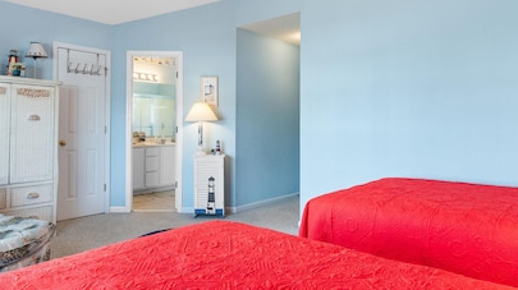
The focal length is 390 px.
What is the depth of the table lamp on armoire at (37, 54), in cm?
410.9
